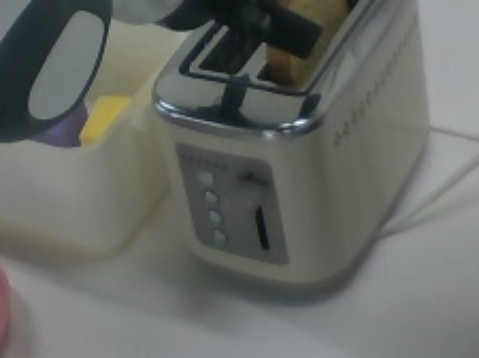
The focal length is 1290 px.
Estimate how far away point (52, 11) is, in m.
0.739
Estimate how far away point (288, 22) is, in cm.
88.9
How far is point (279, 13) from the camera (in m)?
0.880
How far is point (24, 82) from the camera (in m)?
0.741
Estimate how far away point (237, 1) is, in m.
0.893
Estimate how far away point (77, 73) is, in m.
0.766
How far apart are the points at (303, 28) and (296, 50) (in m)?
0.019
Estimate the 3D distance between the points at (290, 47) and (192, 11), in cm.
8.3
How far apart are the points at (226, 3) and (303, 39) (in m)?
0.070
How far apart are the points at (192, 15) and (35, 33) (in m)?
0.168
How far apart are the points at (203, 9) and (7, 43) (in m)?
0.184
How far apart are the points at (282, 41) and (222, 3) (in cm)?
5.1
